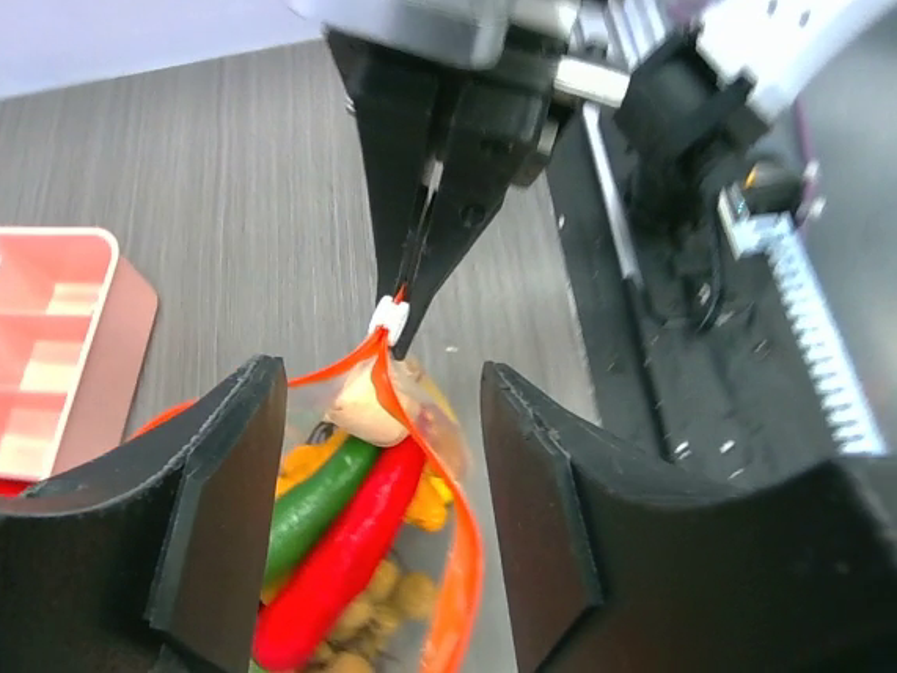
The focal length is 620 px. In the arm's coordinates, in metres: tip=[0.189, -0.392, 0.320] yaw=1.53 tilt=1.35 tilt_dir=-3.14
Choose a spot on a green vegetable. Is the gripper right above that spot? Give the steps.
Green vegetable: at (305, 511)
Spot straight below the gripper: (475, 524)
Error right in the image ≈ -0.071 m
Error up in the image ≈ -0.009 m (measured in the arm's xy plane; from this camera angle, the point appears above the landing spot)
Image right, in the arm's axes = (cos(yaw), sin(yaw)) = (cos(1.53), sin(1.53)) = (0.041, 0.999)
Image up, in the arm's axes = (-sin(yaw), cos(yaw)) = (-0.999, 0.041)
Move = error right * image right + error up * image up = -0.071 * (0.041, 0.999) + (-0.009) * (-0.999, 0.041) = (0.006, -0.071) m
Goal = tip + move = (0.189, -0.392) + (0.006, -0.071) = (0.195, -0.463) m
Length of the move = sqrt(0.006^2 + (-0.071)^2) = 0.071 m
Lined up (within 0.02 m)? 0.071 >= 0.02, so no
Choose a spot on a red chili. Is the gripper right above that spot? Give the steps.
Red chili: at (336, 570)
Spot straight below the gripper: (475, 524)
Error right in the image ≈ -0.055 m
Error up in the image ≈ -0.034 m
Image right, in the arm's axes = (cos(yaw), sin(yaw)) = (cos(1.53), sin(1.53)) = (0.041, 0.999)
Image up, in the arm's axes = (-sin(yaw), cos(yaw)) = (-0.999, 0.041)
Move = error right * image right + error up * image up = -0.055 * (0.041, 0.999) + (-0.034) * (-0.999, 0.041) = (0.032, -0.056) m
Goal = tip + move = (0.189, -0.392) + (0.032, -0.056) = (0.221, -0.448) m
Length of the move = sqrt(0.032^2 + (-0.056)^2) = 0.064 m
Lined up (within 0.02 m)? 0.064 >= 0.02, so no
